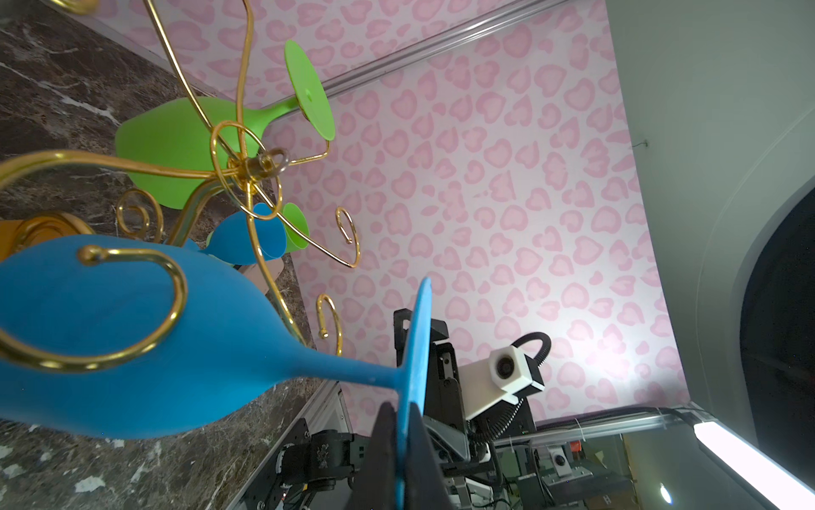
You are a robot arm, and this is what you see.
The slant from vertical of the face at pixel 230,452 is 90 deg.
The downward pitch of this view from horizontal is 9 deg.
